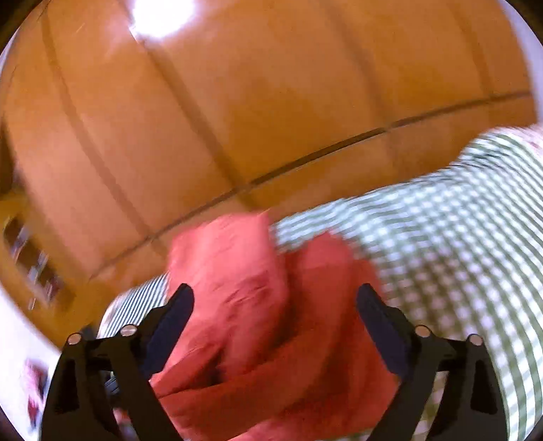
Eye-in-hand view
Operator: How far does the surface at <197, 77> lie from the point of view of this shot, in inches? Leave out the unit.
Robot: 15.2
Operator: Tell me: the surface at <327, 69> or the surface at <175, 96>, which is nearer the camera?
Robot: surface at <327, 69>
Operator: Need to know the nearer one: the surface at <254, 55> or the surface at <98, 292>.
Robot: surface at <254, 55>
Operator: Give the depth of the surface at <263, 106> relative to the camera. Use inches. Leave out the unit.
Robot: 16.5
